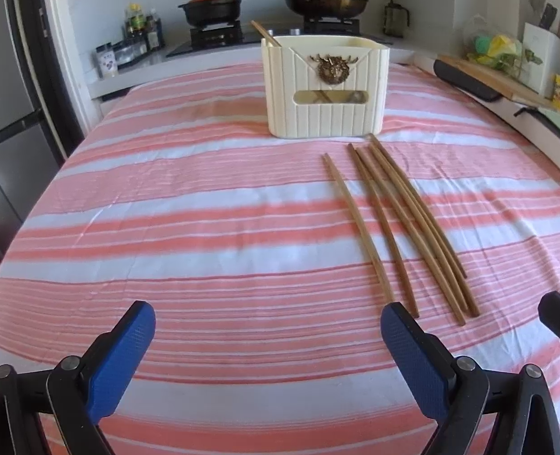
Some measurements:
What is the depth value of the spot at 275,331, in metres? I'd say 0.174m.
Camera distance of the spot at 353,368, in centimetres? It's about 15.1cm away.
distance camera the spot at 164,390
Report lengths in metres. About 0.141m from the camera.
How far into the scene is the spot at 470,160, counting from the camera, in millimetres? Estimated at 314mm.
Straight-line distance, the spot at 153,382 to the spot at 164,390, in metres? About 0.009m.
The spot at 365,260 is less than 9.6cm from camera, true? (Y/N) N
